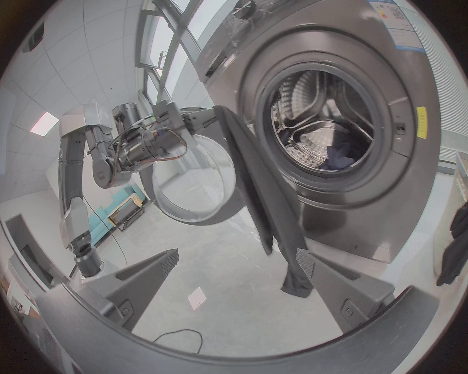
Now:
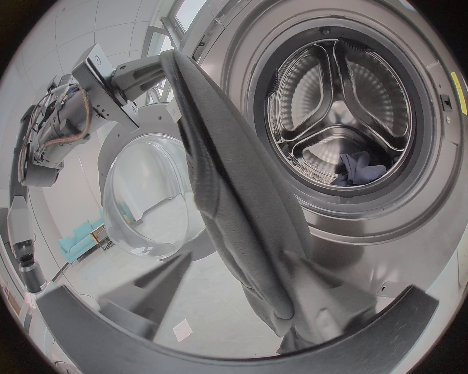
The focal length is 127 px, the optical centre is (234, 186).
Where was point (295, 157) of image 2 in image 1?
[294, 141]
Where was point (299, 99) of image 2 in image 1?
[299, 96]
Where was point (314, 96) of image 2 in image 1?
[311, 91]
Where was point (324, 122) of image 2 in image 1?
[318, 115]
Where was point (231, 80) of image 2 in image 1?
[246, 94]
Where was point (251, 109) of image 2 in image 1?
[261, 118]
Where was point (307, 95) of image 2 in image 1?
[304, 92]
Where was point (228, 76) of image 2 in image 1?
[243, 90]
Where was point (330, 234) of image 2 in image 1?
[313, 201]
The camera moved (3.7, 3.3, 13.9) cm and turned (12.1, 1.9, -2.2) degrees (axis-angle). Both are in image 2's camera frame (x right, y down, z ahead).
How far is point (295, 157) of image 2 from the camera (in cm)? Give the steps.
Match in image 1: (294, 141)
Lens distortion: too large to triangulate
Depth by eye ≈ 49.7 cm
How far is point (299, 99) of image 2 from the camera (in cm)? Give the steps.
Match in image 1: (299, 96)
Lens distortion: too large to triangulate
Depth by eye ≈ 37.1 cm
